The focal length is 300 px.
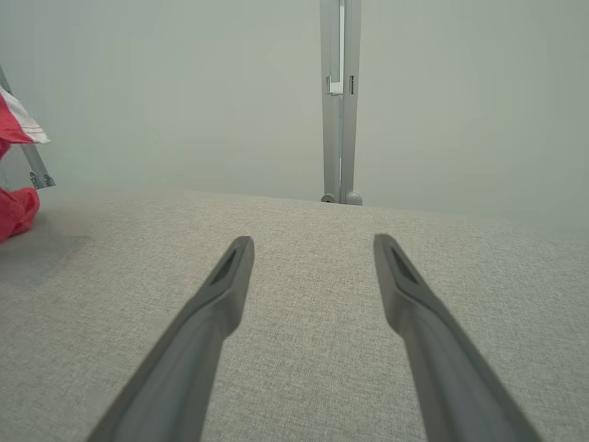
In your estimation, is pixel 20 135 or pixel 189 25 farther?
pixel 189 25

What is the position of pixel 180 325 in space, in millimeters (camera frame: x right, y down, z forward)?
(-28, 26, 74)

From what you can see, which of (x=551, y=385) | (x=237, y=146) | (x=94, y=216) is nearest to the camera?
(x=551, y=385)

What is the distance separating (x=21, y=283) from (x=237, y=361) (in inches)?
9.88

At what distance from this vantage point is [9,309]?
268 mm

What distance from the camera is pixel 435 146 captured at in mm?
592

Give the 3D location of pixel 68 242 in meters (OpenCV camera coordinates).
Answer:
(-0.267, 0.026, 0.358)

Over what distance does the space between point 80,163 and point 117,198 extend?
1.785ft

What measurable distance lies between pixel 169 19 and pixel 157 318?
630mm

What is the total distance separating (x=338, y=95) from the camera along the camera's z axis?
0.595 metres

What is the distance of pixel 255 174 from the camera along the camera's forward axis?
0.730 meters

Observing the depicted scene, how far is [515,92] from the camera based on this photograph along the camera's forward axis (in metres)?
0.511

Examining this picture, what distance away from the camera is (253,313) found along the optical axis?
248 millimetres

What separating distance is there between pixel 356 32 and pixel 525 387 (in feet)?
1.876

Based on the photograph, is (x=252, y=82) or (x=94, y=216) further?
(x=252, y=82)

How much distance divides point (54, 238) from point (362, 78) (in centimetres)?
55.3

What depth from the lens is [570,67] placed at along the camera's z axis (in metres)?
0.471

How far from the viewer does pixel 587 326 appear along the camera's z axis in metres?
0.218

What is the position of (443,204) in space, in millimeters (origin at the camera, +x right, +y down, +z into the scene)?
(324, -35, 644)

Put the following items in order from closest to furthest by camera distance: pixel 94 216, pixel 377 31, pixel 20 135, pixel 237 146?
1. pixel 20 135
2. pixel 94 216
3. pixel 377 31
4. pixel 237 146

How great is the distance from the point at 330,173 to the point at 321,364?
1.693 ft

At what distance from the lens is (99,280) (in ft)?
0.965

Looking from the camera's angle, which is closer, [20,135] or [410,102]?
[20,135]
